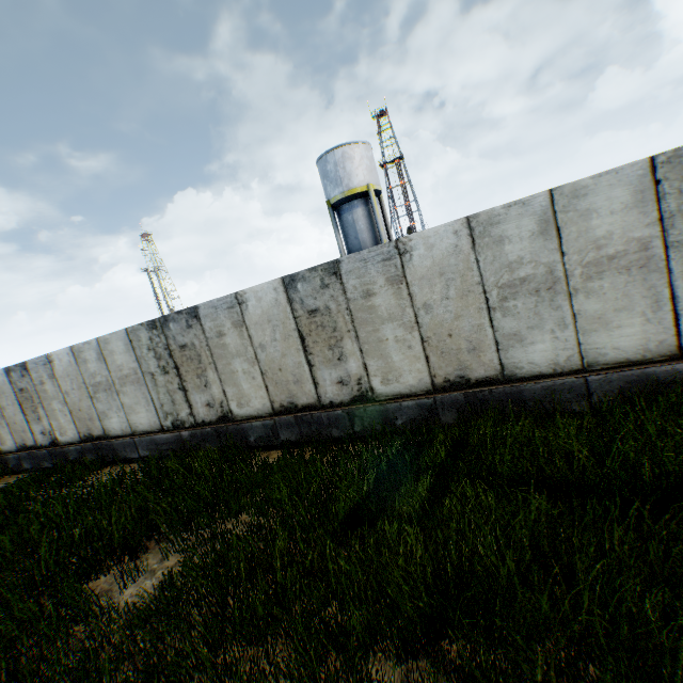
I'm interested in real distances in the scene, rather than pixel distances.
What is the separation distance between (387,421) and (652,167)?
18.7ft

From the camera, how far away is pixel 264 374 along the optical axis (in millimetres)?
7766

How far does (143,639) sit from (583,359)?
6.89 meters

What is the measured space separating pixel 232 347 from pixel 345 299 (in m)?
3.03

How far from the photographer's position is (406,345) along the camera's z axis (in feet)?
21.3

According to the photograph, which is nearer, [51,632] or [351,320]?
[51,632]

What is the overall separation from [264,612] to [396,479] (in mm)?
2293

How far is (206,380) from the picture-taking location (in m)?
8.40

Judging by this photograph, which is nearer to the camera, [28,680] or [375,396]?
[28,680]

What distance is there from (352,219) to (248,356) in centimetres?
1879

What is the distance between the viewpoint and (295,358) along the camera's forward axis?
7387mm

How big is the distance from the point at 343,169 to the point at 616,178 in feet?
68.2

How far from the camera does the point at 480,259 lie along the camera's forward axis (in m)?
5.72

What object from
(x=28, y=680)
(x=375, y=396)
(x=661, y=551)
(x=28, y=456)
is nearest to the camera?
(x=661, y=551)

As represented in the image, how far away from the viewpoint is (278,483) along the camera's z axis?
6.25 meters

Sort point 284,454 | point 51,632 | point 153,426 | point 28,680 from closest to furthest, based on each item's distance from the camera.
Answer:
1. point 28,680
2. point 51,632
3. point 284,454
4. point 153,426

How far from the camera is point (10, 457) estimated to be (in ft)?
40.7

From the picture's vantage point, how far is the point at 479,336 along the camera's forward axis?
6.00 m

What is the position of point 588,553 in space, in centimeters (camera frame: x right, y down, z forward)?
(222, 190, 306)

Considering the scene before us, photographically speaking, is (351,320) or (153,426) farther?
(153,426)

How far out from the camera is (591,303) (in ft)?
17.5

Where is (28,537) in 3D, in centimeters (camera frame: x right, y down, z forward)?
(-619, 387, 675)

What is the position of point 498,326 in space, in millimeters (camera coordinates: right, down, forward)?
(2697, -265, 5852)
